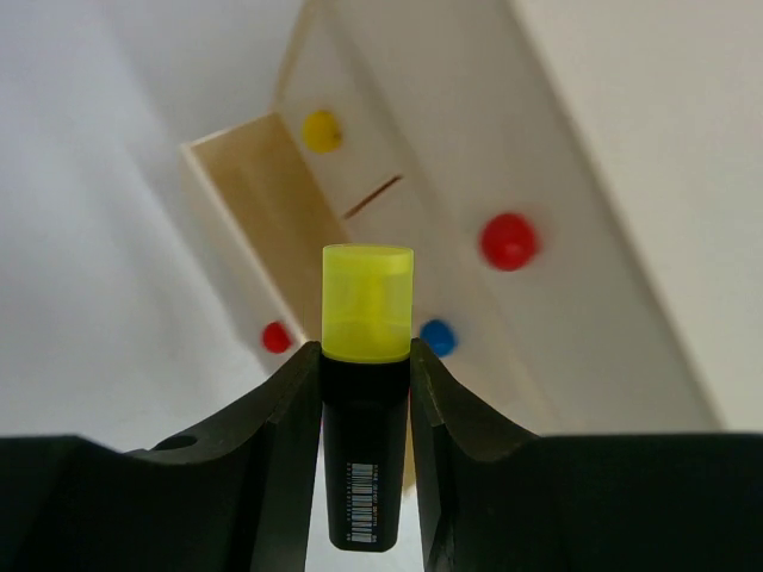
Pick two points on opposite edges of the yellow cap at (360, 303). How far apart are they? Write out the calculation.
True size ~ 2.5 cm
Endpoints: (321, 303), (411, 305)
Size in pixels = sqrt((411 - 321)**2 + (305 - 303)**2) = 90 px
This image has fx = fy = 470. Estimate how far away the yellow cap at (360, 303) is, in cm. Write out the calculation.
Distance from the camera = focal length * true size / size in pixels = 470 * 2.5 / 90 = 13.1 cm
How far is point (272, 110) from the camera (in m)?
0.258
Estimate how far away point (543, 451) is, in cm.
3.3
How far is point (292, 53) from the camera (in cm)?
21.0
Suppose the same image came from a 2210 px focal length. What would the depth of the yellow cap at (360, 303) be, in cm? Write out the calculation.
Distance from the camera = focal length * true size / size in pixels = 2210 * 2.5 / 90 = 61.4 cm
